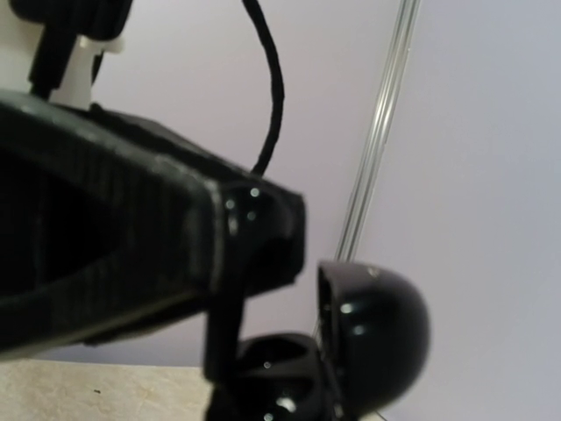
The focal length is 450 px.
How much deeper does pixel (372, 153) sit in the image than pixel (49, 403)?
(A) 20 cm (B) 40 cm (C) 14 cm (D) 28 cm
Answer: (B) 40 cm
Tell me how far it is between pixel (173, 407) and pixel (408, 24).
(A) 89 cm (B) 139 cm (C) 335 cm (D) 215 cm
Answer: (A) 89 cm
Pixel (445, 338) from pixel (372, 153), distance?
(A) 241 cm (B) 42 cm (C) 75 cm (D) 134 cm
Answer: (B) 42 cm
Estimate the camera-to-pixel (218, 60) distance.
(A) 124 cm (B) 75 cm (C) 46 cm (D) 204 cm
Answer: (B) 75 cm
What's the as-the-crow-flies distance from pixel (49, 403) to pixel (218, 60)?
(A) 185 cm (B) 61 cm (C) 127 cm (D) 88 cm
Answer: (B) 61 cm
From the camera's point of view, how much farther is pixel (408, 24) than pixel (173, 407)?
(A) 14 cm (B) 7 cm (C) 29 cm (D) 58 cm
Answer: (C) 29 cm
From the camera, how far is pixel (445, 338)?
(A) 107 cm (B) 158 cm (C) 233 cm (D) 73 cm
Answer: (D) 73 cm
